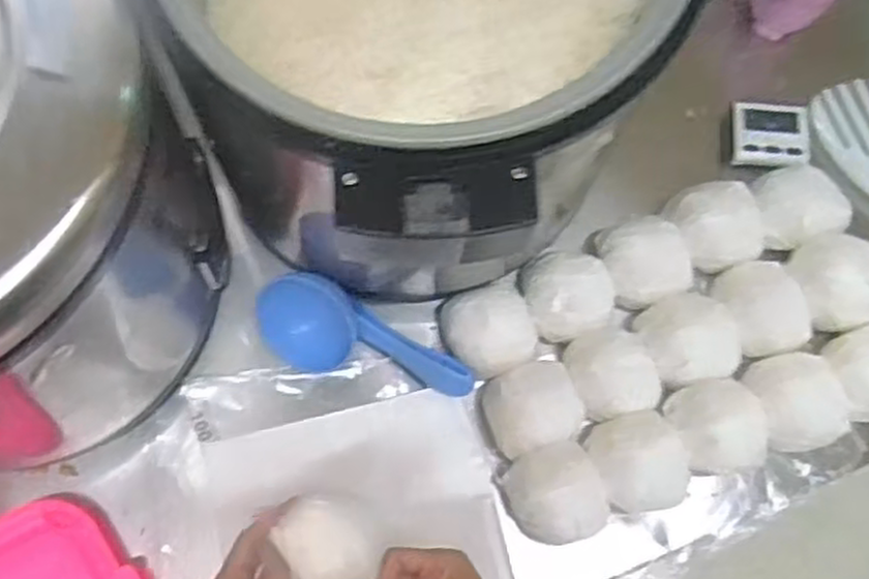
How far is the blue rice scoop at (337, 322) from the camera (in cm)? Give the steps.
Opposite edges: (271, 281), (459, 397)
Real size: about 20.2 cm
Size in the image = sqrt((459 - 271)^2 + (397 - 281)^2) = 221 px
Focal length: about 800 px
Depth = focal length * real size / size in the image = 800 * 20.2 / 221 = 73.1 cm
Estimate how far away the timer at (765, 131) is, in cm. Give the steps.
Opposite edges: (730, 135), (810, 135)
Real size: about 7.8 cm
Size in the image = 810 - 730 = 80 px
Depth = focal length * real size / size in the image = 800 * 7.8 / 80 = 78.0 cm
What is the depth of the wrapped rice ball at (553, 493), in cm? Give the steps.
Opposite edges: (536, 448), (572, 543)
Real size: about 8.8 cm
Size in the image = sqrt((572 - 536)^2 + (543 - 448)^2) = 102 px
Depth = focal length * real size / size in the image = 800 * 8.8 / 102 = 69.0 cm
